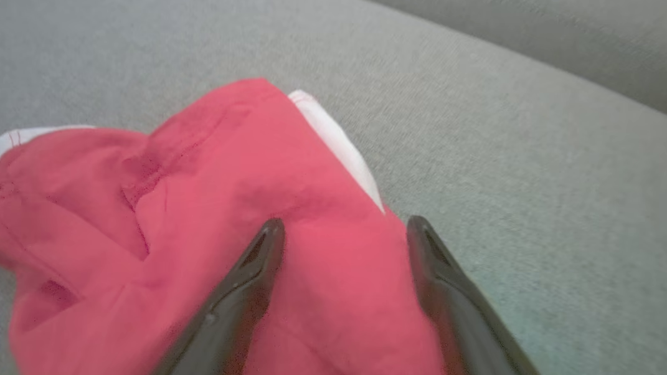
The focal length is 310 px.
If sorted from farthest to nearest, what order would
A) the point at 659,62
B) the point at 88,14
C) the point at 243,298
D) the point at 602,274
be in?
1. the point at 659,62
2. the point at 88,14
3. the point at 602,274
4. the point at 243,298

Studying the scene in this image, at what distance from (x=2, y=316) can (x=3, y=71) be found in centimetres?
18.8

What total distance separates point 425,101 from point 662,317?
16.2cm

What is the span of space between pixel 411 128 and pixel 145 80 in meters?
0.176

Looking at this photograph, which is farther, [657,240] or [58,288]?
[657,240]

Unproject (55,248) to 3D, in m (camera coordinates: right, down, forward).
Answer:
(-0.115, 0.025, 0.125)

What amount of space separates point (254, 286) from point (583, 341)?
0.141 metres

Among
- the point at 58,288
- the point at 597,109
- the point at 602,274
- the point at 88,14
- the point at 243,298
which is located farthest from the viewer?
the point at 88,14

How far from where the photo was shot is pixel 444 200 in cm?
15.8

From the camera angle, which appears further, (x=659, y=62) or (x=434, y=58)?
(x=659, y=62)

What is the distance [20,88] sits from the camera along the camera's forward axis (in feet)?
0.690

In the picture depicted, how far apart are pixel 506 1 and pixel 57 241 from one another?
44.1 centimetres

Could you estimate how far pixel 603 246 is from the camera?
0.145 metres

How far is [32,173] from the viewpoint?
15.5 centimetres

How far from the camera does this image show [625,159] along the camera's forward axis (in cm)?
17.7

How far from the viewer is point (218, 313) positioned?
6.9 cm

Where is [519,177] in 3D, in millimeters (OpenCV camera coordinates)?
(102, -5, 166)

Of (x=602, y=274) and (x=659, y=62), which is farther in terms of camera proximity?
(x=659, y=62)

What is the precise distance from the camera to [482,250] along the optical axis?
0.144m

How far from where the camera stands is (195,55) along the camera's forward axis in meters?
0.221

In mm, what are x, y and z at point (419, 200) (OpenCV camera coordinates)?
(44, 7, 157)

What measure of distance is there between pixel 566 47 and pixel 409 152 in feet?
0.984

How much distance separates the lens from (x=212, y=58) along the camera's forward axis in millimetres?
218
